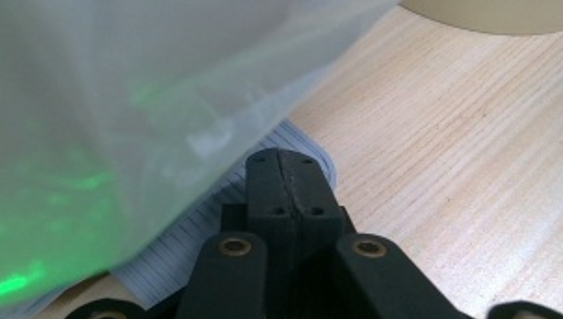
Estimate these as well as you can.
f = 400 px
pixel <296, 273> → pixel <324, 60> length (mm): 114
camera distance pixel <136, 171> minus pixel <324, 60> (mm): -54
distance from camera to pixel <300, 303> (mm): 80
